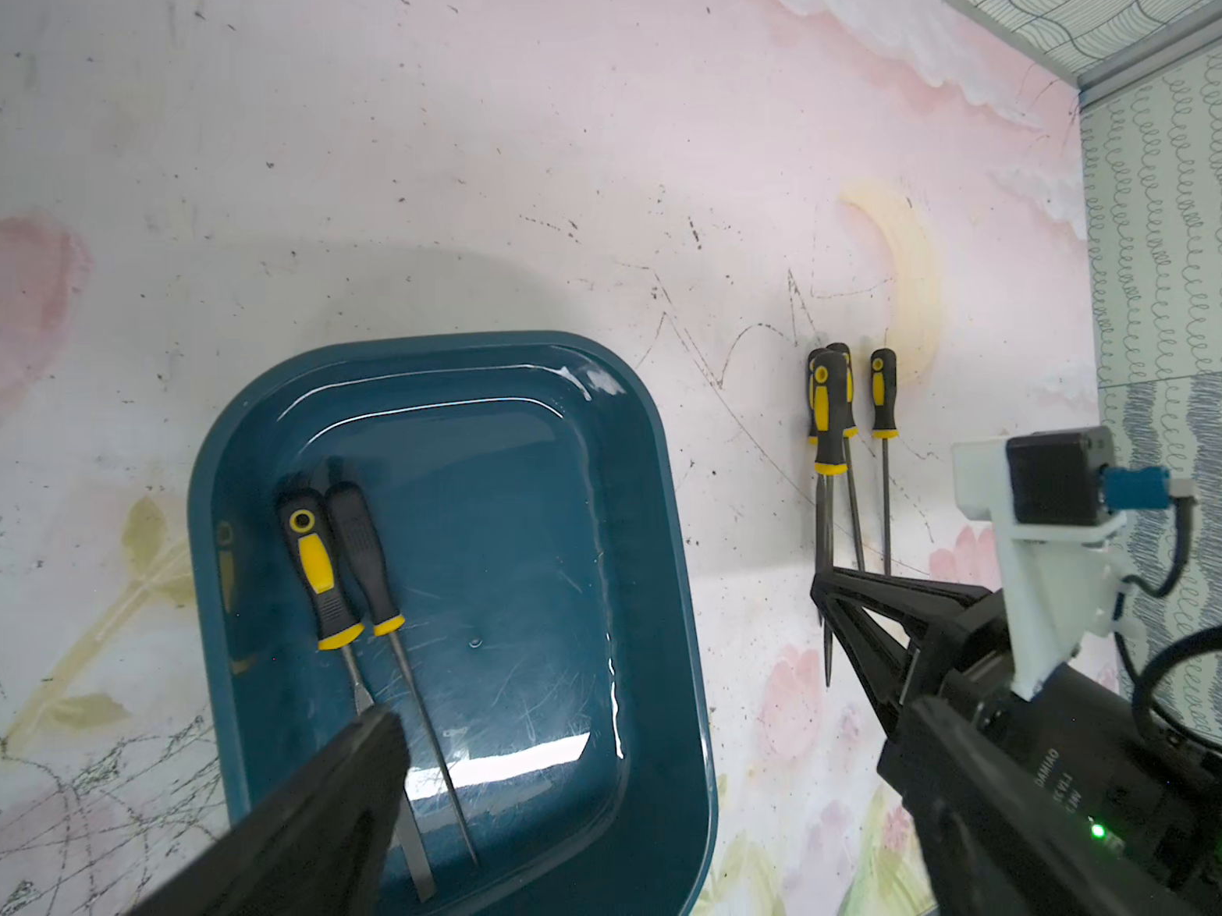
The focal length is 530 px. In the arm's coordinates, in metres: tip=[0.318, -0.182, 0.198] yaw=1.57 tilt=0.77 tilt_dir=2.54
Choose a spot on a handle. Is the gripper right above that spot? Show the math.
Handle: pixel (303, 517)
Spot straight below the gripper: (475, 598)
Gap right in the picture ≈ -0.070 m
Gap up in the picture ≈ 0.036 m
Picture right, in the arm's axes = (cos(yaw), sin(yaw)) = (cos(1.57), sin(1.57)) = (0.001, 1.000)
Picture up, in the arm's axes = (-sin(yaw), cos(yaw)) = (-1.000, 0.001)
Move = gap right × picture right + gap up × picture up = -0.070 × (0.001, 1.000) + 0.036 × (-1.000, 0.001) = (-0.036, -0.070) m
Goal = tip + move = (0.318, -0.182) + (-0.036, -0.070) = (0.282, -0.252) m
Length of the move = √((-0.036)² + (-0.070)²) = 0.079 m
Lined up (within 0.02 m)? 0.079 ≥ 0.02, so no
